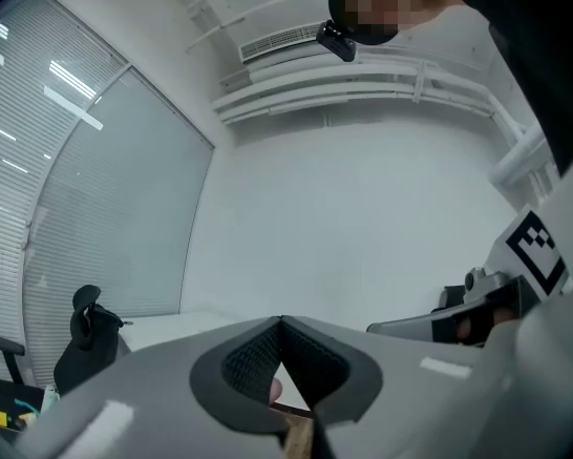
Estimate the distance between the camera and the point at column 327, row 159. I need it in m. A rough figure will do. about 1.4m
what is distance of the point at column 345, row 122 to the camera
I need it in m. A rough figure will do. about 1.5m
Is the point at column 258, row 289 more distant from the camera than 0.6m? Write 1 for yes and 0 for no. 1
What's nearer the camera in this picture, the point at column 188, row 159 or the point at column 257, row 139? the point at column 188, row 159
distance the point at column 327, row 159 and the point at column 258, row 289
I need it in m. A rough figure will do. about 1.3m
